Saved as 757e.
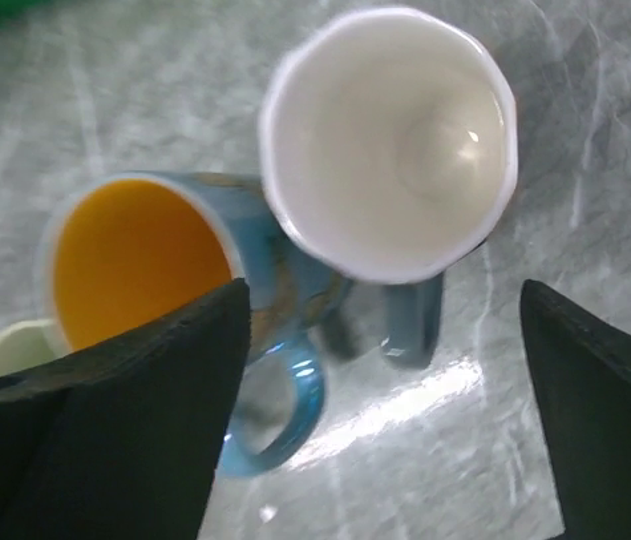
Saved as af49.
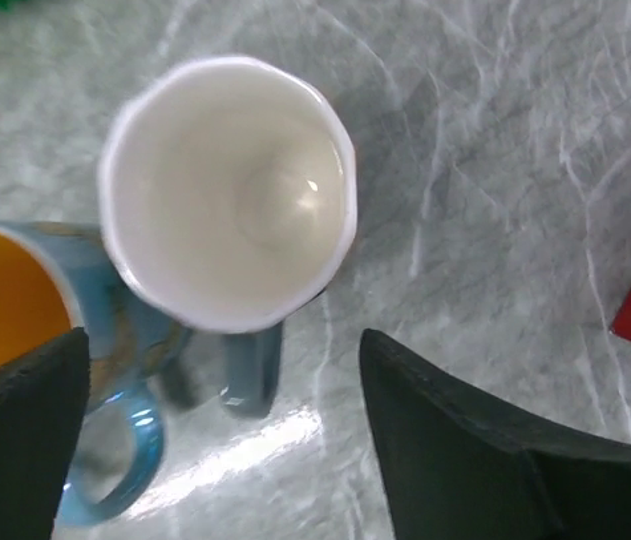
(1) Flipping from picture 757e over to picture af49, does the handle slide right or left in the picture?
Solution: left
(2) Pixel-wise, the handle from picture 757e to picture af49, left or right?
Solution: left
